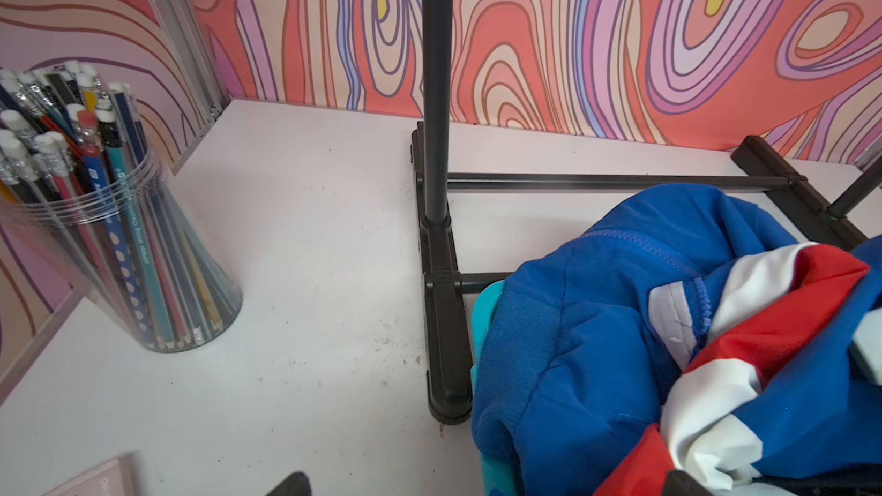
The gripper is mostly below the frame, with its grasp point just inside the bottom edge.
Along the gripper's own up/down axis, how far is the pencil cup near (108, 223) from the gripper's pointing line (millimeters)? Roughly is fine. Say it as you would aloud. twenty-four millimetres up
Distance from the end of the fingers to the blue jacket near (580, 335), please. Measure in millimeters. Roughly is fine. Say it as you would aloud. one hundred fifteen millimetres
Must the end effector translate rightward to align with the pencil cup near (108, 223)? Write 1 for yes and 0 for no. 0
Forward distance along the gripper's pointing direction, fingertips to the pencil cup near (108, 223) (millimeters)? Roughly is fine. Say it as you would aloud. one hundred forty-seven millimetres
